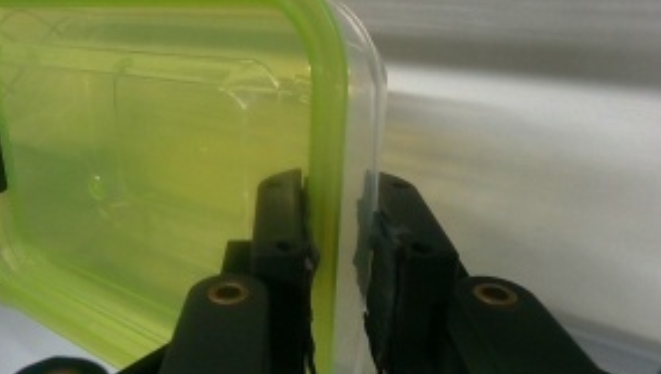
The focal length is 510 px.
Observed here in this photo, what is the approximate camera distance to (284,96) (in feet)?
0.421

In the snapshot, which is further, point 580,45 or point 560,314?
point 580,45

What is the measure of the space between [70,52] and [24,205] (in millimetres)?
60

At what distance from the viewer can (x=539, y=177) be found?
0.541 feet

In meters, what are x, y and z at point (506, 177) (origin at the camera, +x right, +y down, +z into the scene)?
(0.056, -0.003, 0.168)

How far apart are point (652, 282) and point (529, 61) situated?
8.4cm

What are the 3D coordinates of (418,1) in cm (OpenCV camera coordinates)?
(3.7, -7.8, 21.8)

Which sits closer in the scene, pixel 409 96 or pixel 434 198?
pixel 434 198

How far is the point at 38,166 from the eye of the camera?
171 millimetres

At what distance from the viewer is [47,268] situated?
0.583 feet

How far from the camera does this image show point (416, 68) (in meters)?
0.201

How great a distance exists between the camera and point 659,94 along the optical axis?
0.166m

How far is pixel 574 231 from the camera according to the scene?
15.4 centimetres

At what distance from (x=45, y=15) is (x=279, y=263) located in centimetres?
13.8

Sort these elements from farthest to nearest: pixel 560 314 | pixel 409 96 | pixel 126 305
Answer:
pixel 409 96 → pixel 126 305 → pixel 560 314

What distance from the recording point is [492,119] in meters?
0.180

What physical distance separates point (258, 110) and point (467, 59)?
0.097 meters

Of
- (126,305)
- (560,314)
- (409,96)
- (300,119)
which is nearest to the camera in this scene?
(300,119)

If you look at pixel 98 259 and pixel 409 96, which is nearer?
pixel 98 259

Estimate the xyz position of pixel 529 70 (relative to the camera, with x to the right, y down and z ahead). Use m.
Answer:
(0.069, -0.041, 0.184)

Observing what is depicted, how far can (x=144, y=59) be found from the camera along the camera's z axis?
5.98 inches

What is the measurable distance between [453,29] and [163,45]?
0.377 feet

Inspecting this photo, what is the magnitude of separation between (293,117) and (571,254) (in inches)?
3.53
